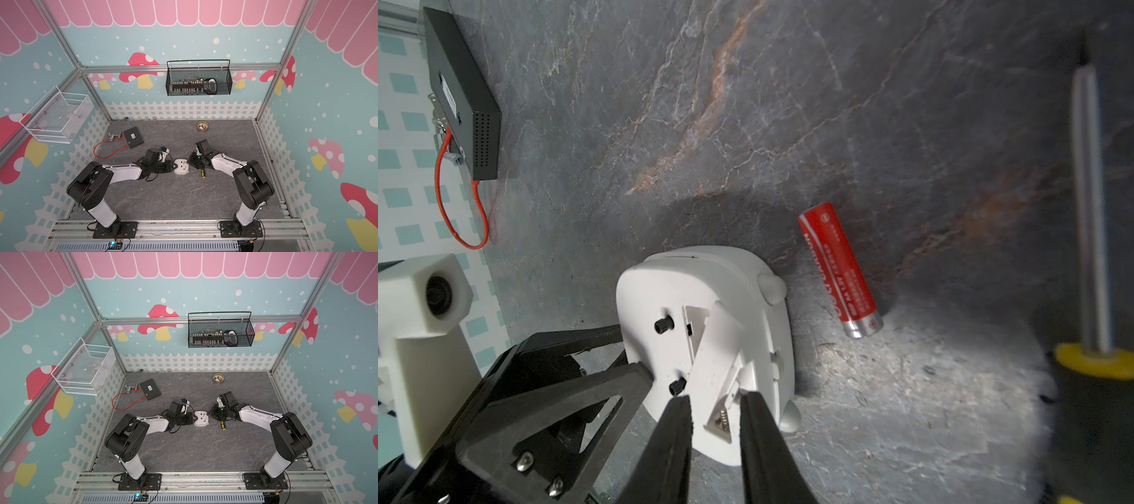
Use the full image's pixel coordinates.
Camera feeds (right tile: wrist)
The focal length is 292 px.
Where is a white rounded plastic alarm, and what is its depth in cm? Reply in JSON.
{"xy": [711, 280], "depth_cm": 12.1}
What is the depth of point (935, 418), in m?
0.11
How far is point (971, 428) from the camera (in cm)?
10.1
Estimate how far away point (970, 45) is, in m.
0.08
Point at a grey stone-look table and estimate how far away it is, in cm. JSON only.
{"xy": [800, 113], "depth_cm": 11.5}
